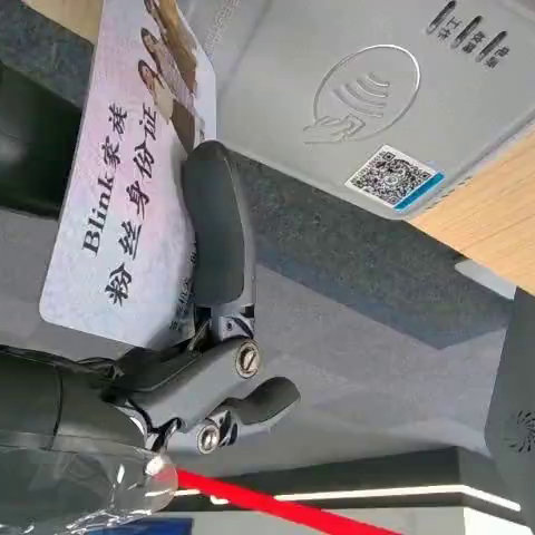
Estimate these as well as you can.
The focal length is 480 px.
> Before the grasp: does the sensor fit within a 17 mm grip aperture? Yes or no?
no
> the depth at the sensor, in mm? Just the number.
140
